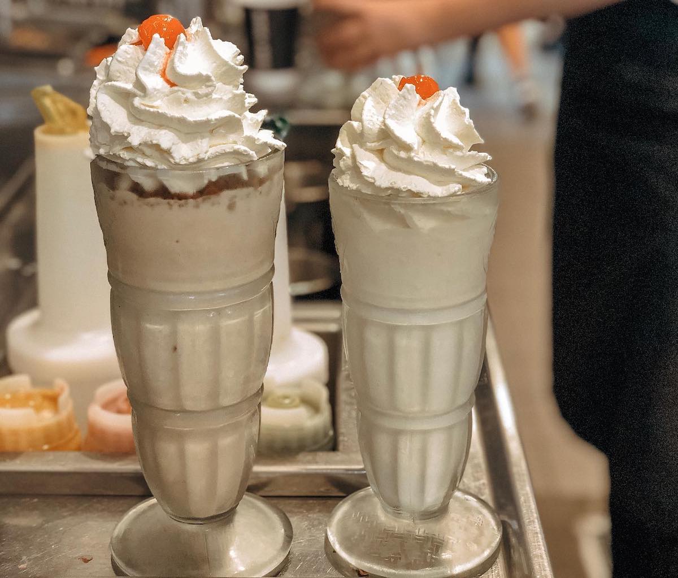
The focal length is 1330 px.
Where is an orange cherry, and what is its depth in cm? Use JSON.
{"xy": [160, 29], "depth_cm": 62.8}
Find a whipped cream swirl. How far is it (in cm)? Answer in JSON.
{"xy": [178, 108], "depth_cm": 61.7}
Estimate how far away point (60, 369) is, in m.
0.839
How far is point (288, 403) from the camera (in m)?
0.816
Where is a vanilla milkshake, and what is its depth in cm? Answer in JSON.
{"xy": [414, 283], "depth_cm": 62.8}
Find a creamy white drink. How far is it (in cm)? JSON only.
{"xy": [187, 257], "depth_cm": 61.7}
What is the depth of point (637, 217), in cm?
79.3
